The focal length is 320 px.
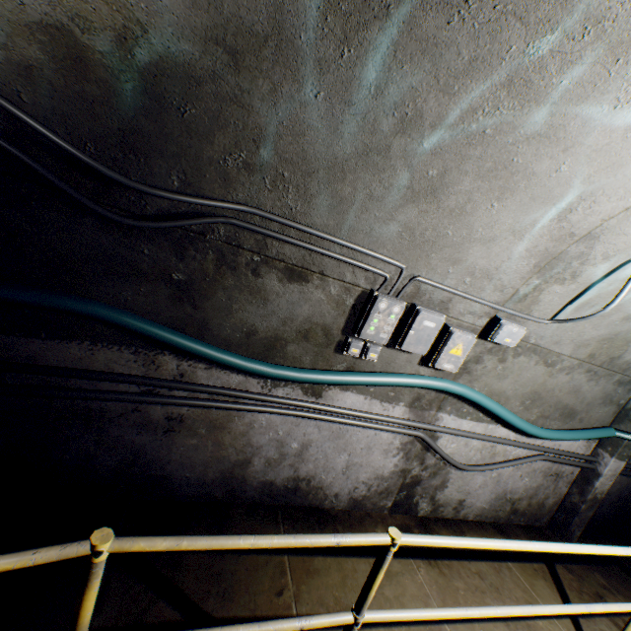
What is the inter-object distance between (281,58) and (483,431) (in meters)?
3.72

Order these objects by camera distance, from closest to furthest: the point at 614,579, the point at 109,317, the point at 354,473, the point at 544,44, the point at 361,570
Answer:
the point at 544,44
the point at 109,317
the point at 361,570
the point at 354,473
the point at 614,579

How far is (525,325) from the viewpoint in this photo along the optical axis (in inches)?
117

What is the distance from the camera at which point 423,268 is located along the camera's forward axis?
249 centimetres

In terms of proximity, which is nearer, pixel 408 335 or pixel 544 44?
pixel 544 44

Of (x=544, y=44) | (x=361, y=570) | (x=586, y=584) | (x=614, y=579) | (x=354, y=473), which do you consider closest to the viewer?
(x=544, y=44)

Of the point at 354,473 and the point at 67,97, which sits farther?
the point at 354,473

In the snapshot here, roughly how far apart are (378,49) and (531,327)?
270 cm

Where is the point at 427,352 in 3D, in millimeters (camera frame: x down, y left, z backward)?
(341, -1034, -2914)

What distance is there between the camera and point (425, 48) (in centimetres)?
143

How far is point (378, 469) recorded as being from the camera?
3244mm

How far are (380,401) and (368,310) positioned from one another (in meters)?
1.02

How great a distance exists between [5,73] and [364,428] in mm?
3260

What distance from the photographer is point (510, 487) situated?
150 inches

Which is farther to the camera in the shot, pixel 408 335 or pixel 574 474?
pixel 574 474

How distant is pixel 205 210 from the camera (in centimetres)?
198

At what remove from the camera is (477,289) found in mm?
2664

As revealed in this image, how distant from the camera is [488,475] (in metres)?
3.67

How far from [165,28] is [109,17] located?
8.2 inches

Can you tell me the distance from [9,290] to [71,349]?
487 mm

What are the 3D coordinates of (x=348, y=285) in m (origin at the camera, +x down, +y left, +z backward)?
(-0.24, -0.26, -2.48)

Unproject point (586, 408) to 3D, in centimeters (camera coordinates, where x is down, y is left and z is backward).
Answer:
(109, -317, -369)

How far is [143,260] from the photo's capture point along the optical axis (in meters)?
2.00
